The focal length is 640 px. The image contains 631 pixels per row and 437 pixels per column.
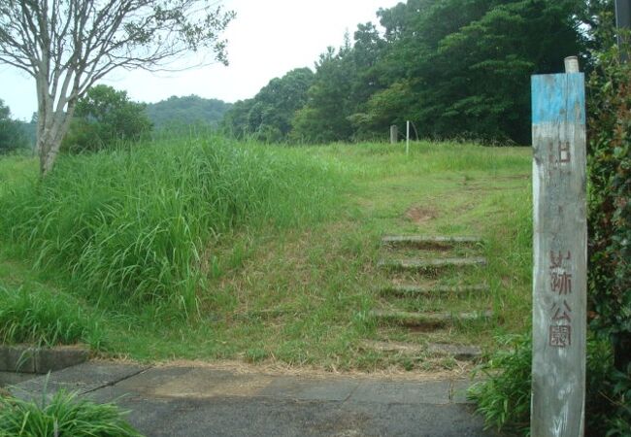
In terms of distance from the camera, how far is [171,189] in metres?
7.39

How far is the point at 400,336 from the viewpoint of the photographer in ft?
18.0

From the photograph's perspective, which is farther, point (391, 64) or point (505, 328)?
point (391, 64)

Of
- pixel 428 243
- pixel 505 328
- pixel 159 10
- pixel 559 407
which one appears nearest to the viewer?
pixel 559 407

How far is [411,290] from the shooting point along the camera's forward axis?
19.8ft

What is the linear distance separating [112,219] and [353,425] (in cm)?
443

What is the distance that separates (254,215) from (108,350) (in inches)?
104

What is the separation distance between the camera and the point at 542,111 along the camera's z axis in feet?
10.6

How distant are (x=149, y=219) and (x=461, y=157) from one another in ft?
24.1

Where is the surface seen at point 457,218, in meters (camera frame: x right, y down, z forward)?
(1.70, 0.01, 7.68)

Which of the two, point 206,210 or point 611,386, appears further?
point 206,210

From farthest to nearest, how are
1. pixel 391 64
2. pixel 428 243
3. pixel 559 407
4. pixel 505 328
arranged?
pixel 391 64
pixel 428 243
pixel 505 328
pixel 559 407

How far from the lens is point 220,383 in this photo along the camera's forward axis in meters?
4.76

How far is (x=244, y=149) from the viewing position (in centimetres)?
908

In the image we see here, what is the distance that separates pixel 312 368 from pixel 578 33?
25.1 meters

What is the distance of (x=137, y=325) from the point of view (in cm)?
611

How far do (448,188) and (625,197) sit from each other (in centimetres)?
638

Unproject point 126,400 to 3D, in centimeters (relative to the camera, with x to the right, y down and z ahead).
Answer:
(-127, 123, 434)

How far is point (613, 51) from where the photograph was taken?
11.2ft

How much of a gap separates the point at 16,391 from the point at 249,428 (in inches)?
76.7

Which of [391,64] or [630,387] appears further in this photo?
[391,64]

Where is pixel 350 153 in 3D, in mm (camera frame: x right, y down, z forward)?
(817, -1489, 14844)

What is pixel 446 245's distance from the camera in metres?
6.78
